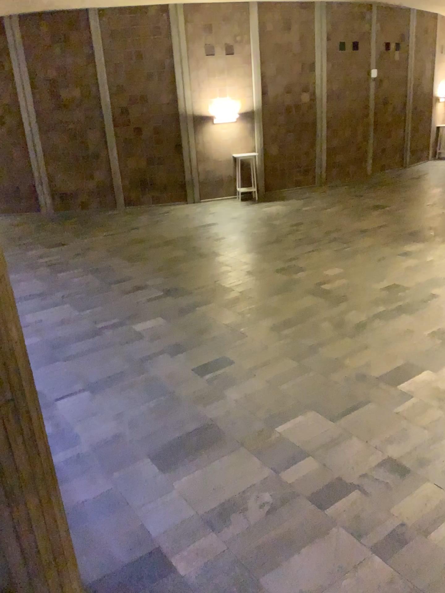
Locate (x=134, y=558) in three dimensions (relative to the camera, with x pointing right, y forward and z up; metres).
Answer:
(-0.48, 2.71, -1.47)

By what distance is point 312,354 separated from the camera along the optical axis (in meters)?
4.77

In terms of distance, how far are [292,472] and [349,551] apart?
686 millimetres

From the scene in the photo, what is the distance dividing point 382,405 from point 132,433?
199 cm

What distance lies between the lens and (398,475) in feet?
10.5

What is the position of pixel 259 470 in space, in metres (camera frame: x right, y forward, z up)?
(0.26, 3.34, -1.22)

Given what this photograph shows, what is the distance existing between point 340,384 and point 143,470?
1.84 meters

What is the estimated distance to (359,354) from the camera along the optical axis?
4.72 meters

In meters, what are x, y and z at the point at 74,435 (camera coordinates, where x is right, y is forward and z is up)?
(-1.14, 3.83, -1.13)

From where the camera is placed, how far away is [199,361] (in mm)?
4754

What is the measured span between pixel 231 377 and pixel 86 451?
56.3 inches

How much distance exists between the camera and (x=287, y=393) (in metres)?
4.18

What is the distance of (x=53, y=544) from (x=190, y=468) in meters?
1.40

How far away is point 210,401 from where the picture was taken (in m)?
4.18

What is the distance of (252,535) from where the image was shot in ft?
9.28

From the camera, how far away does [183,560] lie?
2674 mm

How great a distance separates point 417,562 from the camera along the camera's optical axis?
259 centimetres
